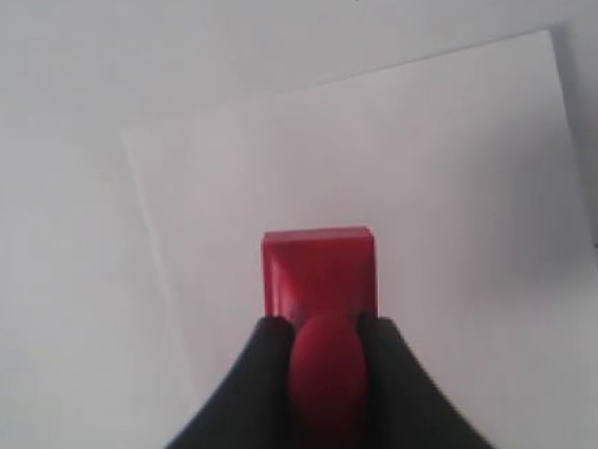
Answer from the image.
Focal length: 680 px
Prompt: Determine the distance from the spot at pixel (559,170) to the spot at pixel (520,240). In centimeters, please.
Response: About 2 cm apart.

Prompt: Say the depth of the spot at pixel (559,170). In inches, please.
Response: Depth: 7 in.

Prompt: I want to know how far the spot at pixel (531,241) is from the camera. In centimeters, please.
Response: That's 17 cm.

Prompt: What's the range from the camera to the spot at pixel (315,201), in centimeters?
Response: Roughly 17 cm.

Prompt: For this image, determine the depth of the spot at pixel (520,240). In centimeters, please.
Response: 17 cm.

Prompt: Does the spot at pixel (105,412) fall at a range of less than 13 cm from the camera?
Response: no

